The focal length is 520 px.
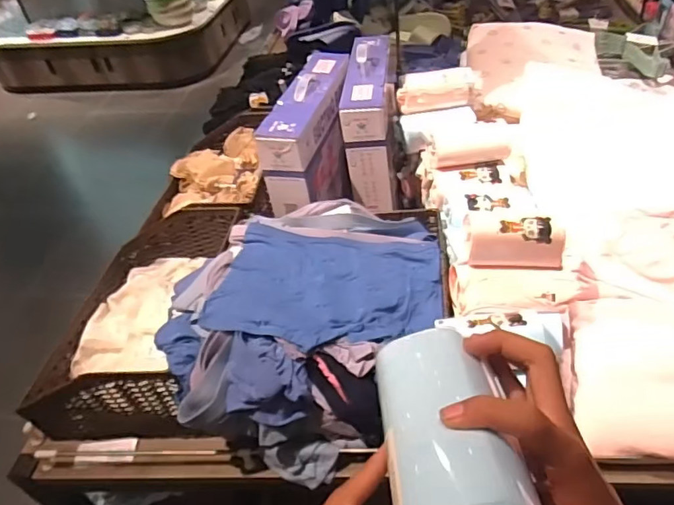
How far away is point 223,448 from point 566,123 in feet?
3.384

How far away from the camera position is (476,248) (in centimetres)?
82.2

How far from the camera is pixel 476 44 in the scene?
4.806 feet

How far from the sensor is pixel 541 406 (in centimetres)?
32.0

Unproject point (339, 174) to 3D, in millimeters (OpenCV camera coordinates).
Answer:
(9, -181, 1203)

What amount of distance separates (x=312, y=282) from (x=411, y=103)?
463 millimetres

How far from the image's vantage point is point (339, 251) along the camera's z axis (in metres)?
0.953

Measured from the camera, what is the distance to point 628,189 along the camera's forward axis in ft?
3.398

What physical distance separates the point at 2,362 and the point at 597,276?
228.1 cm

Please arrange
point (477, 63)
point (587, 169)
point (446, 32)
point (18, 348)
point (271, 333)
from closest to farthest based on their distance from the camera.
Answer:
point (271, 333), point (587, 169), point (477, 63), point (446, 32), point (18, 348)

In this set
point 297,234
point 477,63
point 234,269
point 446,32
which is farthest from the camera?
point 446,32

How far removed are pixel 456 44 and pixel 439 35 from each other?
0.119 m

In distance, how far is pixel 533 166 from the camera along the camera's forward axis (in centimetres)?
115.3

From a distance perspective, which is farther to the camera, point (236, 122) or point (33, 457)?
point (236, 122)

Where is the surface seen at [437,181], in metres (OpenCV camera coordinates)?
(0.205, -0.144, 1.028)

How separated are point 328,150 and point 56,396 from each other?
65.7 cm

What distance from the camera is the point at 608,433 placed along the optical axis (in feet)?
2.514

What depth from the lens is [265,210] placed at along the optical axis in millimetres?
1139

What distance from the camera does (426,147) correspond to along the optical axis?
104.5cm

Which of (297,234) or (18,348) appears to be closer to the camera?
(297,234)

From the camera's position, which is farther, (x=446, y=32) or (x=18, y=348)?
(x=18, y=348)

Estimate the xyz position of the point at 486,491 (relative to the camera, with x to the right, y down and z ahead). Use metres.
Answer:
(0.072, 0.114, 0.245)
